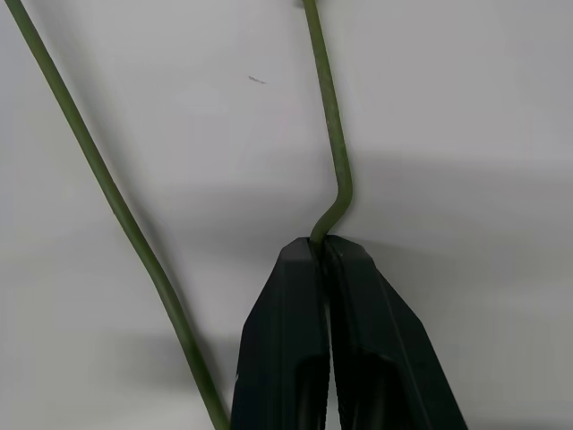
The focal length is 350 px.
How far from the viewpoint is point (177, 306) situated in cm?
10.0

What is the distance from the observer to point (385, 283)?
0.242 feet

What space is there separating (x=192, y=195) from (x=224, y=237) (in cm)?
1.5

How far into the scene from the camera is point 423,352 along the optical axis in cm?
6.3

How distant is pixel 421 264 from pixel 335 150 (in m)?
0.038

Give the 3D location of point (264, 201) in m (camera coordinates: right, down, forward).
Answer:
(-0.006, -0.004, 0.099)

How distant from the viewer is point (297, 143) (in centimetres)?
9.7

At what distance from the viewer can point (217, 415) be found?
96 mm

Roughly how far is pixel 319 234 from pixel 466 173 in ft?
0.141

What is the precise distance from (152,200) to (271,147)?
0.122 feet

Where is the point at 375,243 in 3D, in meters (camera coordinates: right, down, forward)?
(0.024, 0.008, 0.095)

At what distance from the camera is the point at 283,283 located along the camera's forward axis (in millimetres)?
71

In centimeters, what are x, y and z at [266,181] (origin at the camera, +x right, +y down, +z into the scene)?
(-0.5, -0.9, 9.9)

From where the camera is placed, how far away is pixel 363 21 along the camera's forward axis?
0.093 m

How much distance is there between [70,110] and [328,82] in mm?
71

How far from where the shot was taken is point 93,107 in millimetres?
100

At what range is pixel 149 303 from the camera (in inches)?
4.06
